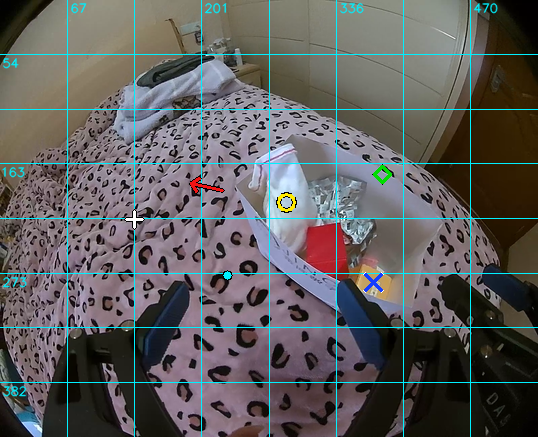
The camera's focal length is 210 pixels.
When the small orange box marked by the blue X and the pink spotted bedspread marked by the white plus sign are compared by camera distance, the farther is the pink spotted bedspread.
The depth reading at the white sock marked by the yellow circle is 202 millimetres.
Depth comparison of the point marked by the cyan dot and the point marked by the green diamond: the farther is the point marked by the cyan dot.
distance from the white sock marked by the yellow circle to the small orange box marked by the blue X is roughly 129 millimetres
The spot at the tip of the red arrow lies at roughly 444 millimetres from the camera.
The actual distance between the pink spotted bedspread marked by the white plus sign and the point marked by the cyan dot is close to 251 millimetres.
